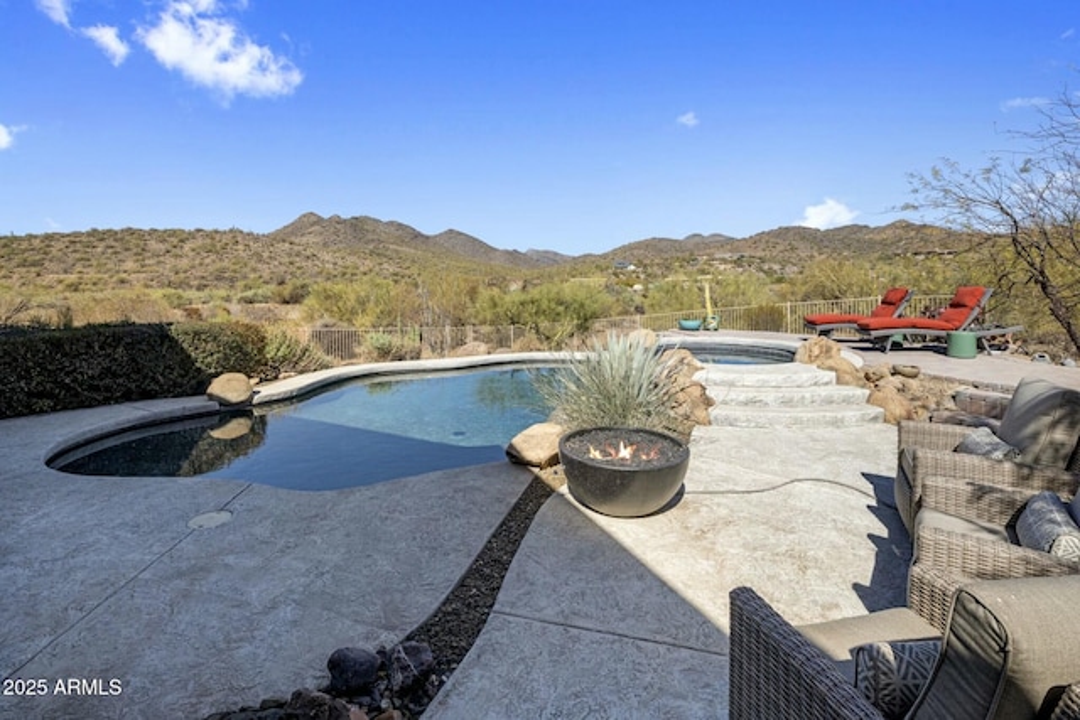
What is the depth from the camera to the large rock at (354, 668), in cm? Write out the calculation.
Edges: (326, 667), (382, 667)
Real span parallel to the image plane ≈ 20.4 cm
Span in the image = 382 - 326 = 56 px
Focal length ≈ 530 px
Depth = focal length * real span / span in the image = 530 * 20.4 / 56 = 193.1 cm
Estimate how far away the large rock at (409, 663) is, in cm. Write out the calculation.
Edges: (411, 641), (411, 689)
Real span parallel to the image plane ≈ 18.8 cm
Span in the image = 689 - 641 = 48 px
Depth = focal length * real span / span in the image = 530 * 18.8 / 48 = 207.6 cm
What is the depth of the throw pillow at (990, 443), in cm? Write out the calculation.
Edges: (959, 441), (1018, 453)
Real span parallel to the image plane ≈ 33.7 cm
Span in the image = sqrt((1018 - 959)^2 + (453 - 441)^2) = 60 px
Depth = focal length * real span / span in the image = 530 * 33.7 / 60 = 297.7 cm
